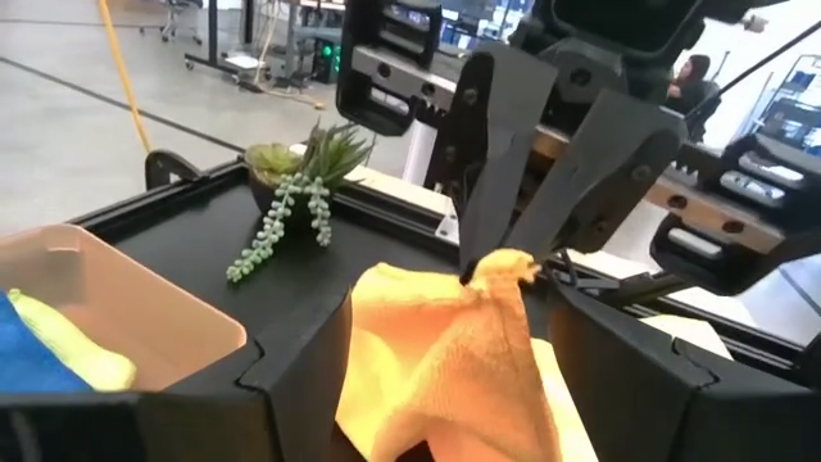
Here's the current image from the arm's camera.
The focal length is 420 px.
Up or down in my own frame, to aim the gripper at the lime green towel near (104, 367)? down
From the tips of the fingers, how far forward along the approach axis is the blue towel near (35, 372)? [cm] about 9.6cm
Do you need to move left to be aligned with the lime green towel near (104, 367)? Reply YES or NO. YES
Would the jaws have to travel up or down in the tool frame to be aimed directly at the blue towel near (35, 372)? down
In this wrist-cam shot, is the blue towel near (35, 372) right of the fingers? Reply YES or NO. NO
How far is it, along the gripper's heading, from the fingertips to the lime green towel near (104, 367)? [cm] about 11.6cm
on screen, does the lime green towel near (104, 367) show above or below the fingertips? below
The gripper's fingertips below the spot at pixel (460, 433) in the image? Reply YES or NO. NO
